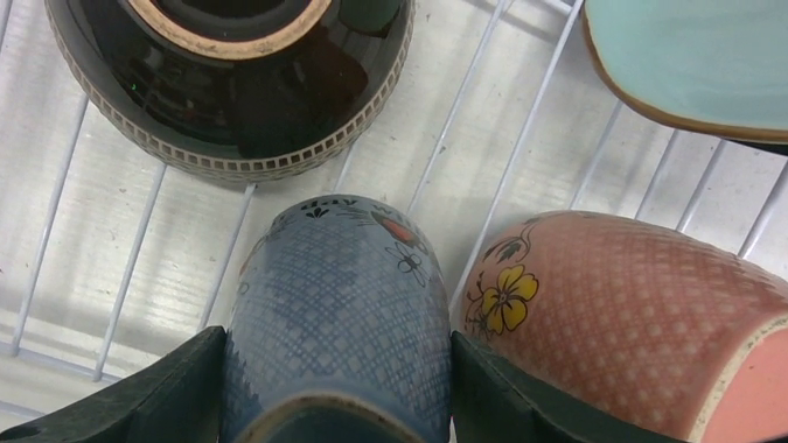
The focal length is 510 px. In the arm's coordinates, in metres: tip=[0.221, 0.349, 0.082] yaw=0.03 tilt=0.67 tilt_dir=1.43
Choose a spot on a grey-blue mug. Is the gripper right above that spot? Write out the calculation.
Grey-blue mug: pixel (334, 431)
Where the gripper would land: (336, 341)
Gap right in the image ≈ -0.006 m
Gap up in the image ≈ -0.004 m
Image right, in the arm's axes = (cos(yaw), sin(yaw)) = (cos(0.03), sin(0.03)) = (1.000, 0.030)
Image up, in the arm's axes = (-sin(yaw), cos(yaw)) = (-0.030, 1.000)
Move = gap right * image right + gap up * image up = -0.006 * (1.000, 0.030) + (-0.004) * (-0.030, 1.000) = (-0.006, -0.004) m
New position = tip + move = (0.221, 0.349) + (-0.006, -0.004) = (0.215, 0.345) m
Length of the move = sqrt((-0.006)^2 + (-0.004)^2) = 0.007 m
Lined up (within 0.02 m)? 0.007 < 0.02, so yes
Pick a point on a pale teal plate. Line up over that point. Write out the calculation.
Pale teal plate: pixel (726, 67)
Where the gripper would land: (336, 341)
Gap right in the image ≈ 0.107 m
Gap up in the image ≈ 0.078 m
Image right, in the arm's axes = (cos(yaw), sin(yaw)) = (cos(0.03), sin(0.03)) = (1.000, 0.030)
Image up, in the arm's axes = (-sin(yaw), cos(yaw)) = (-0.030, 1.000)
Move = gap right * image right + gap up * image up = 0.107 * (1.000, 0.030) + 0.078 * (-0.030, 1.000) = (0.105, 0.081) m
New position = tip + move = (0.221, 0.349) + (0.105, 0.081) = (0.326, 0.430) m
Length of the move = sqrt(0.105^2 + 0.081^2) = 0.133 m
Lined up already (within 0.02 m)? 0.133 >= 0.02, so no
